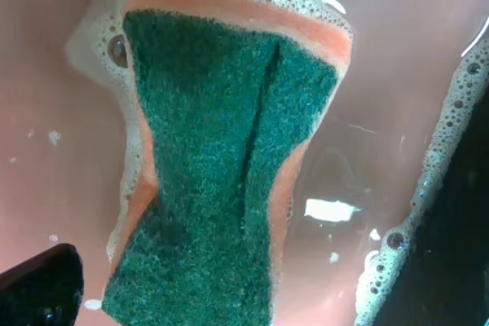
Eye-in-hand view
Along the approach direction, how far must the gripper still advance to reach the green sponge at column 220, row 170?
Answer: 8 millimetres ahead.
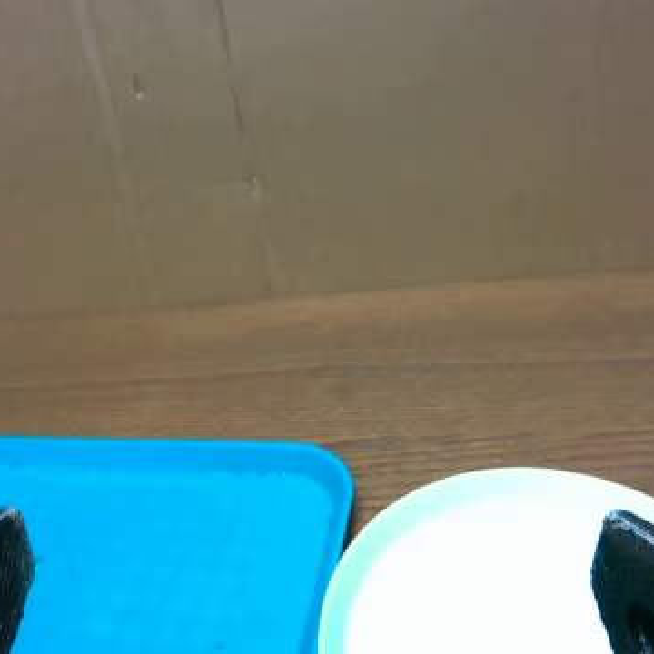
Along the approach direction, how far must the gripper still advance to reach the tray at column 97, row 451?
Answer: 268 millimetres ahead.
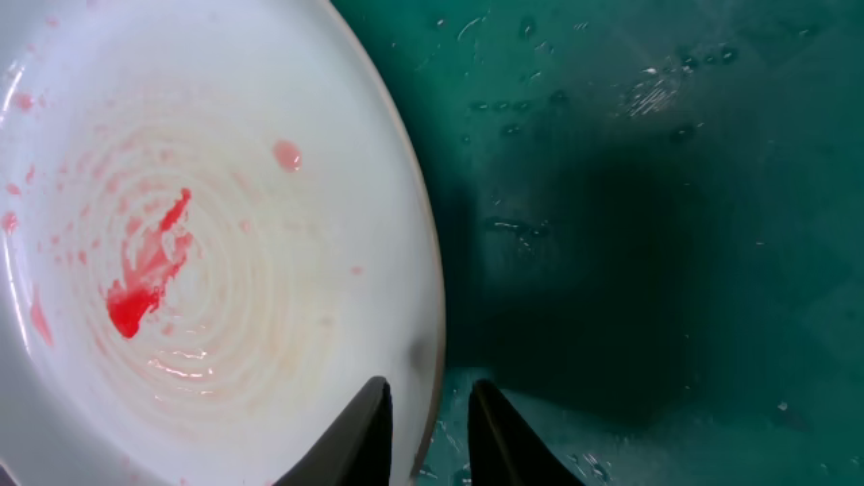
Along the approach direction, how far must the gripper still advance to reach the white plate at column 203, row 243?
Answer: 40 millimetres ahead.
